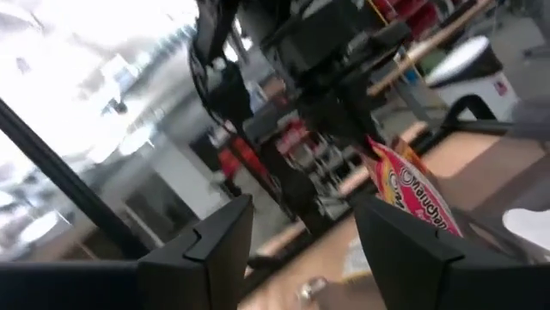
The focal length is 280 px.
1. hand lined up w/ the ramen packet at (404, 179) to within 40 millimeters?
no
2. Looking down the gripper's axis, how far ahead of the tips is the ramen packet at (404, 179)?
about 93 millimeters
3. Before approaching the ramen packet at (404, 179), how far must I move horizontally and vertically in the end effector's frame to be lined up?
right: 86 millimeters, then down: 33 millimeters
